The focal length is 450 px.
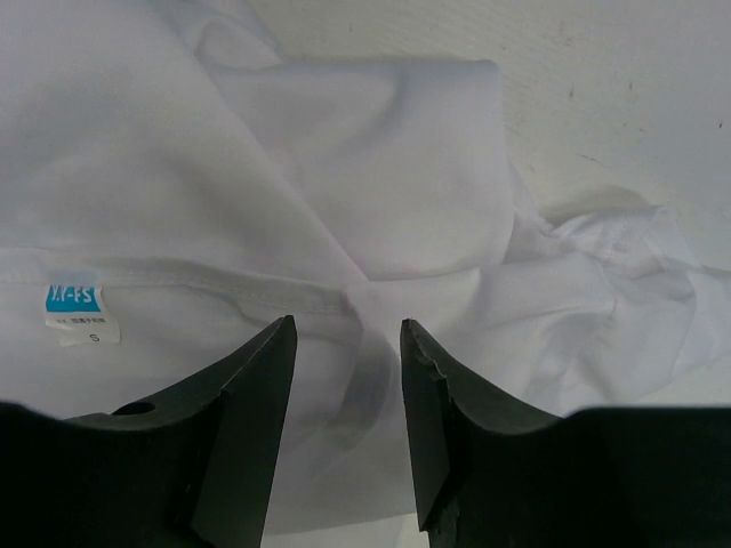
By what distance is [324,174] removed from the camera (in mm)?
164

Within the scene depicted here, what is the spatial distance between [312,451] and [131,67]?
0.151m

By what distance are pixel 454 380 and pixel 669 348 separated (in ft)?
0.541

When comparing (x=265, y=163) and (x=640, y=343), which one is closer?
(x=265, y=163)

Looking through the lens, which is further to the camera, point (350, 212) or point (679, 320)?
point (679, 320)

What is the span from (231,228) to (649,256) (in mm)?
200

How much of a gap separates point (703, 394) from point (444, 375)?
0.747 ft

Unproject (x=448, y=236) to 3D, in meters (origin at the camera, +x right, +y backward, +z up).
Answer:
(0.033, -0.177, 0.017)

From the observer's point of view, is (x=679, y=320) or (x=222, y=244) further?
(x=679, y=320)

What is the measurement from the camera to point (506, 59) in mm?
198

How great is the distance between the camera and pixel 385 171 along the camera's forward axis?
167 mm

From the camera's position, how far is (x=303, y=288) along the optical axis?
166 millimetres

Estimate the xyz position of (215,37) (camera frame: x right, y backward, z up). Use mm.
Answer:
(-52, -154, 85)

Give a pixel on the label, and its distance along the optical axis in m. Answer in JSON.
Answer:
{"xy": [70, 300], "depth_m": 0.150}

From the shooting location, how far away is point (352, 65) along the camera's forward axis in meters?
0.172

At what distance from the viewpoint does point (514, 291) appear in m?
0.178

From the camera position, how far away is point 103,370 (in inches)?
6.50

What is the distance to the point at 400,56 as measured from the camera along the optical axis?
190 millimetres
